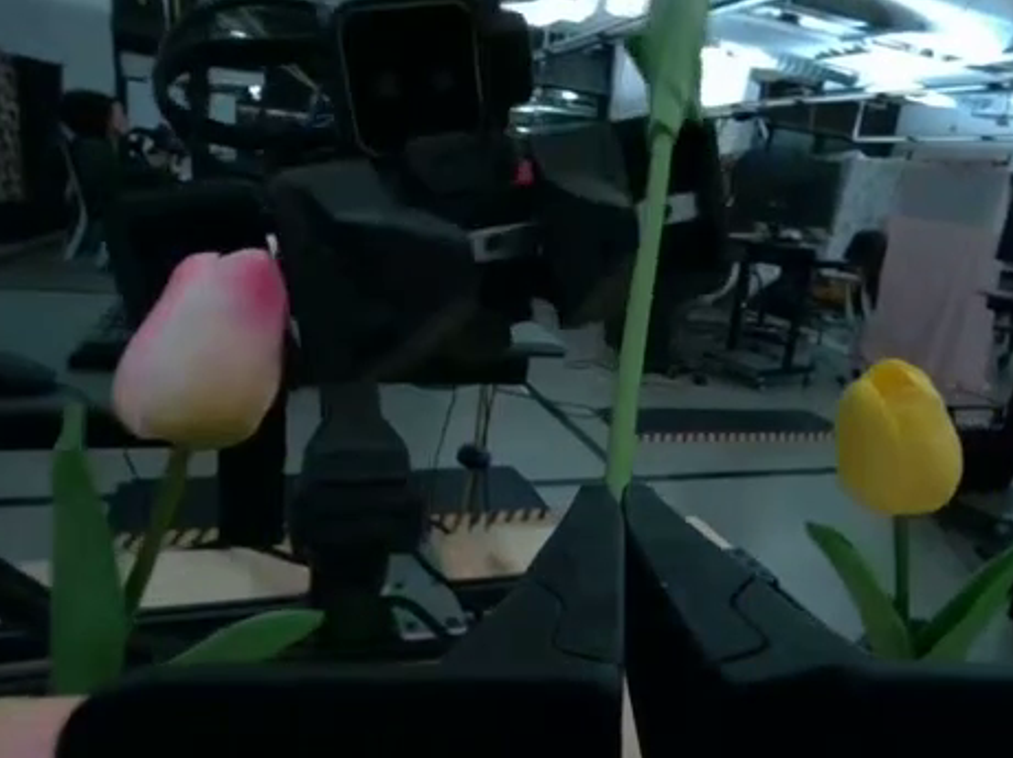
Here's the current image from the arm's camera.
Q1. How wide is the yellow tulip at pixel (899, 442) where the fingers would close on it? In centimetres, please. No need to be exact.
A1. 3

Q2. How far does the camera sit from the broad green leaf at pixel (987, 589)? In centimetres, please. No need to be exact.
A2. 23

